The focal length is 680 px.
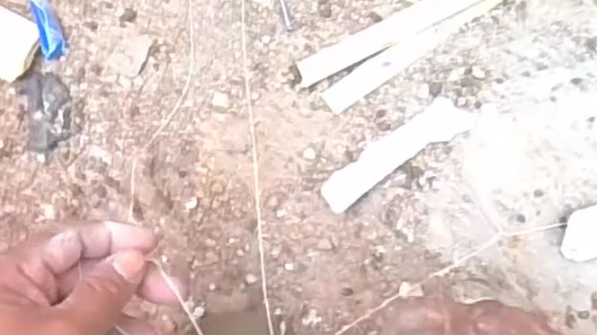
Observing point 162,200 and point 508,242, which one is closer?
point 508,242

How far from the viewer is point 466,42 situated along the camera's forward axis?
445 millimetres

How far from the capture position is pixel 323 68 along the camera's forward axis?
0.448m

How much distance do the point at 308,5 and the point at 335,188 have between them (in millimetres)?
123

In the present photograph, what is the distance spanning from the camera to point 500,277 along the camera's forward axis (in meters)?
0.433

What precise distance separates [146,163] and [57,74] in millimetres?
82

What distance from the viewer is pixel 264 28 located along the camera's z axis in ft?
1.496

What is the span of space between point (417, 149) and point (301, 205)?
0.280ft

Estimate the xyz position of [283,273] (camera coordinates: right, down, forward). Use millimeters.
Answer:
(-10, 71, 457)

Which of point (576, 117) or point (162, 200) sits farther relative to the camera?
point (162, 200)

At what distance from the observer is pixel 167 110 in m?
0.462

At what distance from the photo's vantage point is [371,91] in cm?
44.8

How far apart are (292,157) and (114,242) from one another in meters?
0.149

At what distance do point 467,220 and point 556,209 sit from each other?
0.185 feet

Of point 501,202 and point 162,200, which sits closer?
point 501,202

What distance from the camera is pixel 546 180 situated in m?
0.429

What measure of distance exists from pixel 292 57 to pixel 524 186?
172mm

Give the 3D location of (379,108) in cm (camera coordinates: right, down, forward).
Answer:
(5.4, -3.9, 44.8)

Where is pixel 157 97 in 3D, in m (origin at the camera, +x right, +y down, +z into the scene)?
(-0.094, -0.047, 0.461)

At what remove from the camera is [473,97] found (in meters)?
0.440

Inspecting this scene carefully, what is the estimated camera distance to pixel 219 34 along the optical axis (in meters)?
0.458
